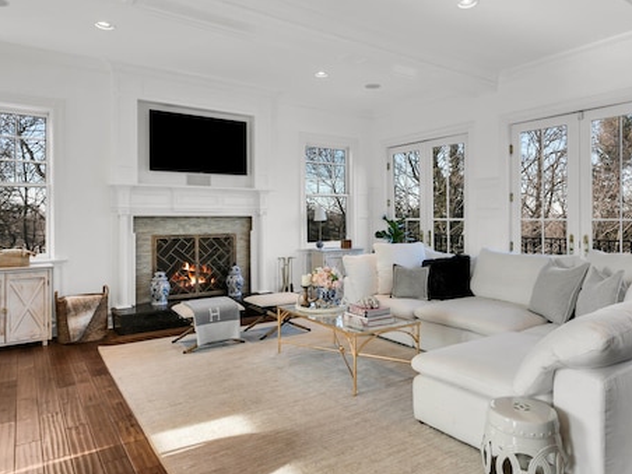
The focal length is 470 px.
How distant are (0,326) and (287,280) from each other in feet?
9.88

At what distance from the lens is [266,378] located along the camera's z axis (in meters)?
3.55

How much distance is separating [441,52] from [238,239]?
323cm

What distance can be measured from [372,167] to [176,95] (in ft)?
9.77

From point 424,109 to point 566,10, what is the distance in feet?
8.79

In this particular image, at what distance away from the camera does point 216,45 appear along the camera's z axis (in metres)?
4.34

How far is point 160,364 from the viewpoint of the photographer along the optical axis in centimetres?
396

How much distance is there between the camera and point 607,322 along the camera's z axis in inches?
73.9

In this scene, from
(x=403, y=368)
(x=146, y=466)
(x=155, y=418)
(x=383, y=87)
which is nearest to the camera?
(x=146, y=466)

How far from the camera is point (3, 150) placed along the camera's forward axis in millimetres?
4796

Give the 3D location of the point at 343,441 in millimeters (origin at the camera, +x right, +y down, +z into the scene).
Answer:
(150, 1079, 2555)

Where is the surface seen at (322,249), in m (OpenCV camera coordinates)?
(0.09, 0.16, 6.30)

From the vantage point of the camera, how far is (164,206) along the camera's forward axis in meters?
5.44

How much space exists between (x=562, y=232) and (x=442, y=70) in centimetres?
203

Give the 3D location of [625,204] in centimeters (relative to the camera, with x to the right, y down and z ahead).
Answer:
(281, -29, 412)

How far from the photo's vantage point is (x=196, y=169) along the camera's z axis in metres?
5.64

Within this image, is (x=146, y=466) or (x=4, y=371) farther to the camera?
(x=4, y=371)

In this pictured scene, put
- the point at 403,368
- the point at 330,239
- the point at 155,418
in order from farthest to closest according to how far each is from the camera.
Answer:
the point at 330,239 > the point at 403,368 > the point at 155,418

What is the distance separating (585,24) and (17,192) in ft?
17.9

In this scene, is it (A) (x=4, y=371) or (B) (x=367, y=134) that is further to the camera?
(B) (x=367, y=134)

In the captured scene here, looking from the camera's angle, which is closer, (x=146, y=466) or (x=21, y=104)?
(x=146, y=466)

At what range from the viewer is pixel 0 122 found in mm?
4770

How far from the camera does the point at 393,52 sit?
4.14 m
